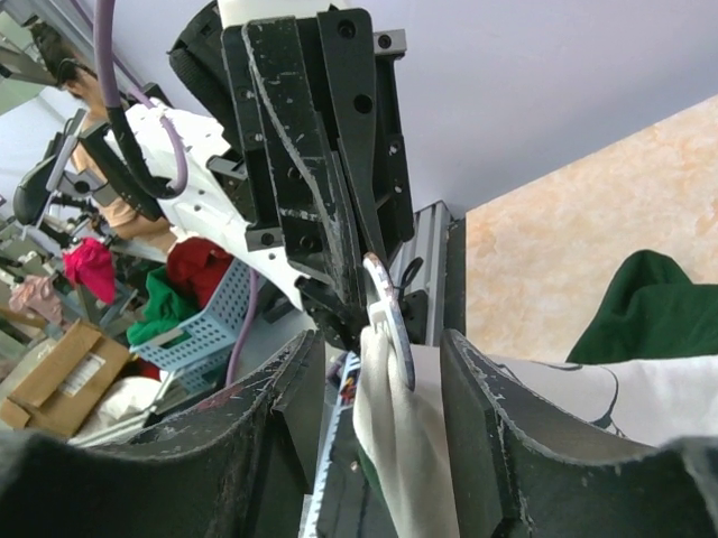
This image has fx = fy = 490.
Q: quick q: the point at (631, 216) farther from cam than the point at (168, 314)?
A: no
Q: How far from the camera would you say the point at (67, 221) is in m? Round it. Reply in plain English.
A: The camera is separated from the point at (67, 221) by 2.79 m.
Q: I need to know if the point at (370, 77) is closer than 0.1 m to the camera.
A: no
Q: Estimate the true distance between the point at (206, 442) and the point at (77, 382). Give it in m. Round it. Reply in plain English.
A: The point at (206, 442) and the point at (77, 382) are 1.49 m apart.
Q: What's the distance to the point at (206, 442) from the camera position in m? Round it. Reply in plain English.
A: The point at (206, 442) is at a depth of 0.07 m.
